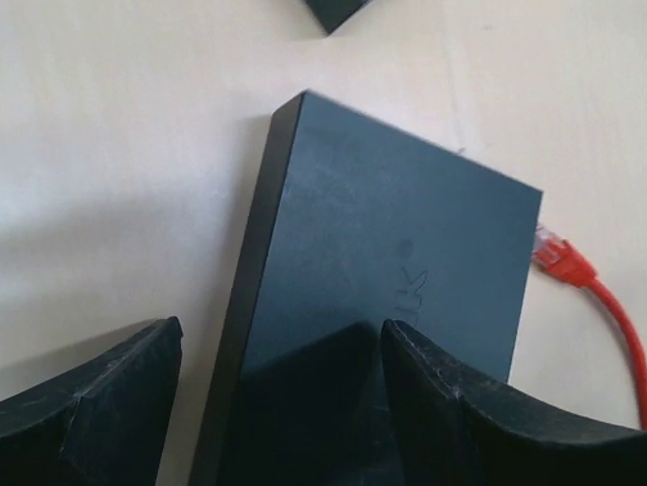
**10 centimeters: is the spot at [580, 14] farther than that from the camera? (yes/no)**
yes

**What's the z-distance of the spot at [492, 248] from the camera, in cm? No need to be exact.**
approximately 17 centimeters

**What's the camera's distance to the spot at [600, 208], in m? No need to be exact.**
approximately 0.24 meters

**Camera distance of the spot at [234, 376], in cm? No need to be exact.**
approximately 13 centimeters

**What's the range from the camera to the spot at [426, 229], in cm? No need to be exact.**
approximately 16 centimeters

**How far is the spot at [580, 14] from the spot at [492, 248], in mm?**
approximately 135 millimeters

